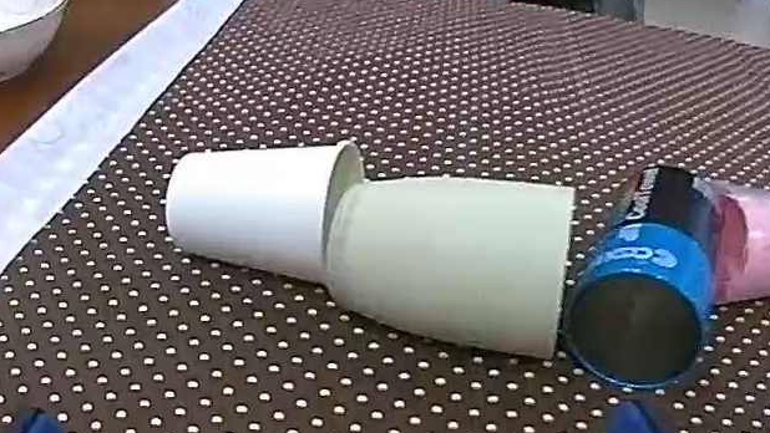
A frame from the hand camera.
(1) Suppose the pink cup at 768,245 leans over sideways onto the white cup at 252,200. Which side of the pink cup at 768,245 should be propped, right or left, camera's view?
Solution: left
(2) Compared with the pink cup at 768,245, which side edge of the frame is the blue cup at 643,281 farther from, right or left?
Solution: right
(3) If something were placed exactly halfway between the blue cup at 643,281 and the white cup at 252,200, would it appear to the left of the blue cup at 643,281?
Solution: yes
